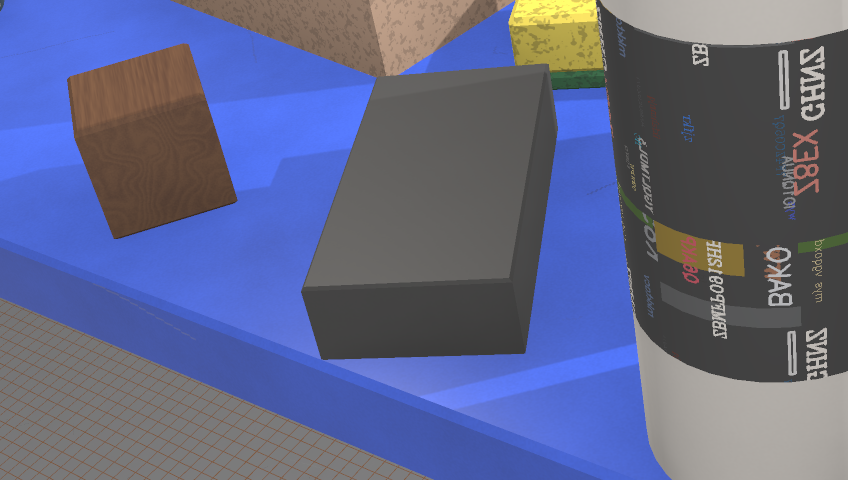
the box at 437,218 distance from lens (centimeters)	35.7
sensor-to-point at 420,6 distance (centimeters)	47.0
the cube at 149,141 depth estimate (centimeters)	40.6
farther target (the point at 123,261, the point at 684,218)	point at 123,261
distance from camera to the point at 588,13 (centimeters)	42.8
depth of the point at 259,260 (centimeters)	39.9
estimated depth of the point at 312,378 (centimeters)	36.3
